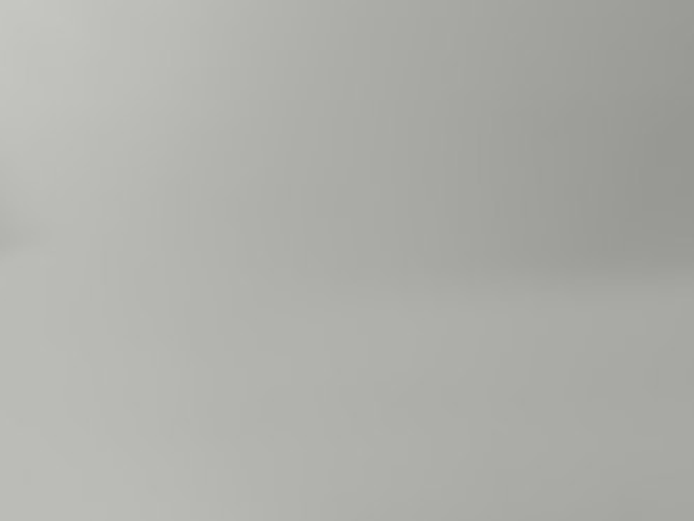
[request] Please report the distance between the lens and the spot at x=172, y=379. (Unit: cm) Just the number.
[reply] 43.9
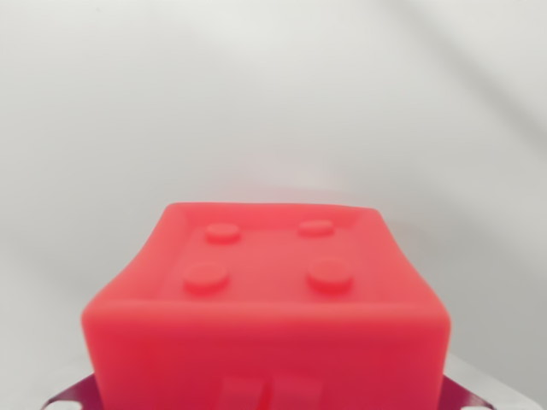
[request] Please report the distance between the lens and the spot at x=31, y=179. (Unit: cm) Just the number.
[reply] 13.3
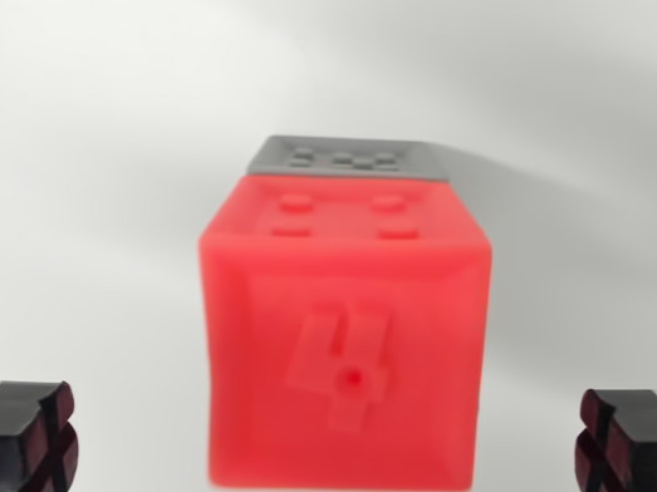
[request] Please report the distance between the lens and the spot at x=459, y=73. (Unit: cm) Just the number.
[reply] 20.8
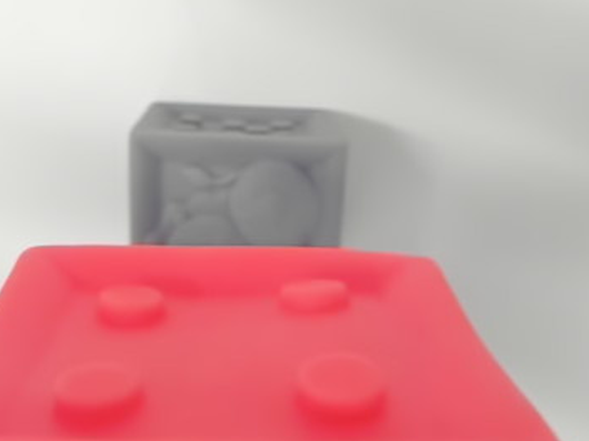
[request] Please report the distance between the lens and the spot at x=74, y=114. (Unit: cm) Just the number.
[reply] 25.4
